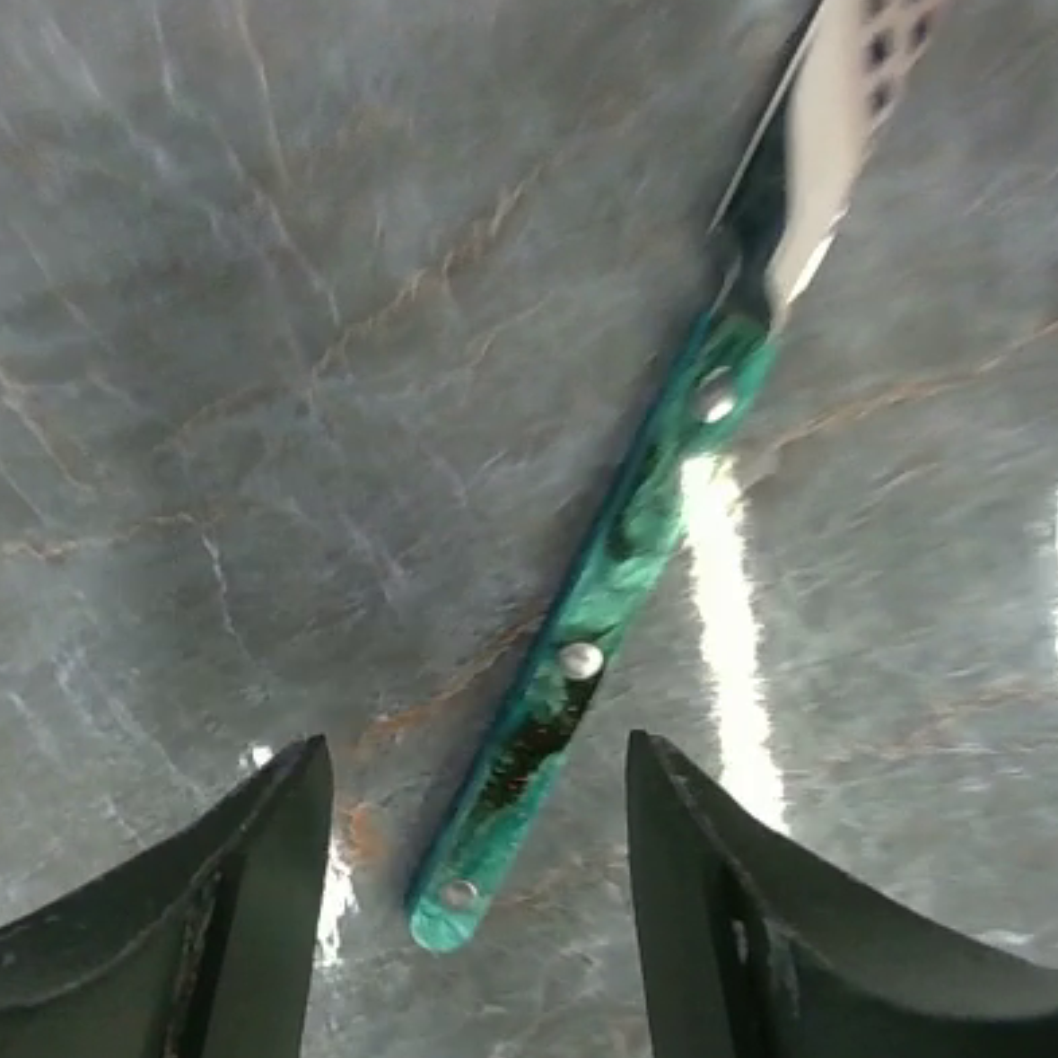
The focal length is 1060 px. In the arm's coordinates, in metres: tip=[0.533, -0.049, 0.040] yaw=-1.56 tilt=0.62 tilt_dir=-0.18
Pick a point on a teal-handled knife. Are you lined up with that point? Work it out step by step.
Teal-handled knife: pixel (846, 57)
Going straight down, the gripper lands at: (460, 703)
Offset right in the image ≈ 0.055 m
Offset up in the image ≈ 0.095 m
Image right, in the arm's axes = (cos(yaw), sin(yaw)) = (cos(-1.56), sin(-1.56)) = (0.011, -1.000)
Image up, in the arm's axes = (-sin(yaw), cos(yaw)) = (1.000, 0.011)
Move = offset right × image right + offset up × image up = 0.055 × (0.011, -1.000) + 0.095 × (1.000, 0.011) = (0.096, -0.054) m
Goal = tip + move = (0.533, -0.049) + (0.096, -0.054) = (0.629, -0.103) m
Distance to move = √(0.096² + (-0.054)²) = 0.110 m
Lined up (within 0.02 m)? 0.110 ≥ 0.02, so no
